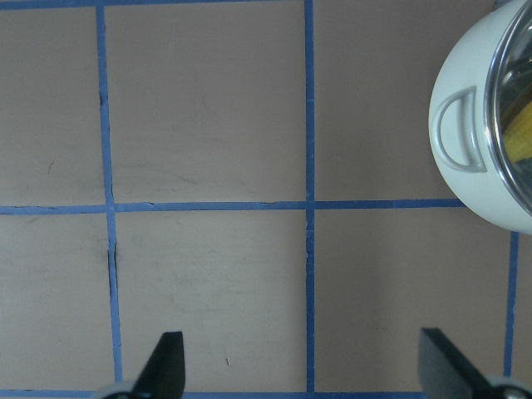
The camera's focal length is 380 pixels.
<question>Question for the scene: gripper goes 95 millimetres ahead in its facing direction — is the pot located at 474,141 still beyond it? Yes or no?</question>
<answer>Yes</answer>
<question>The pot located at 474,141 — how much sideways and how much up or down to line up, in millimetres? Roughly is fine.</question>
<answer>Right 159 millimetres, then up 89 millimetres</answer>
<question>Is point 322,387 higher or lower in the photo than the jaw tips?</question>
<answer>Lower</answer>
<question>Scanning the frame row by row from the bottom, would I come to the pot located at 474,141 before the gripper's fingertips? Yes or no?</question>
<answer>No</answer>
